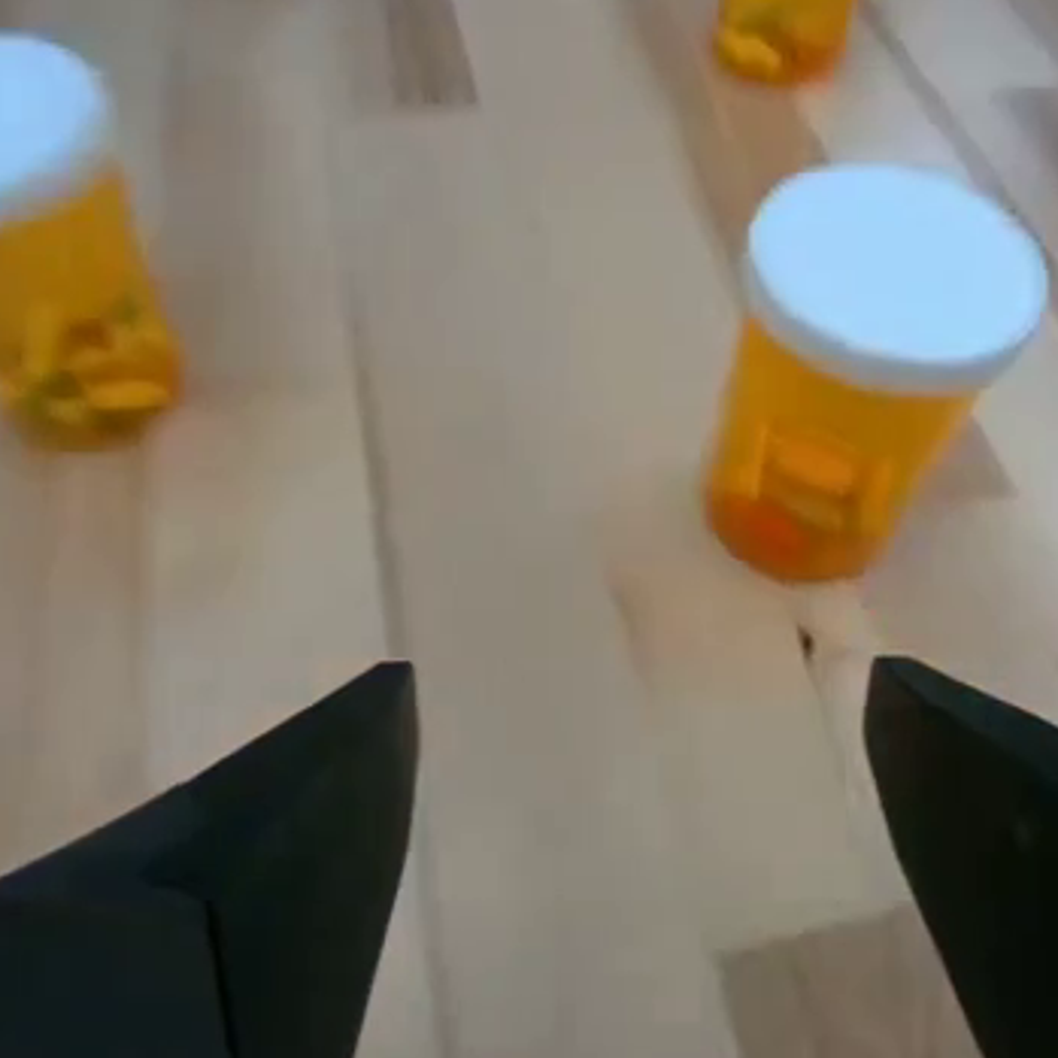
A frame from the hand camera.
Does the white cap at pixel x=895, y=271 fit in 2 centimetres of space side to side? (Y/N) Answer: N
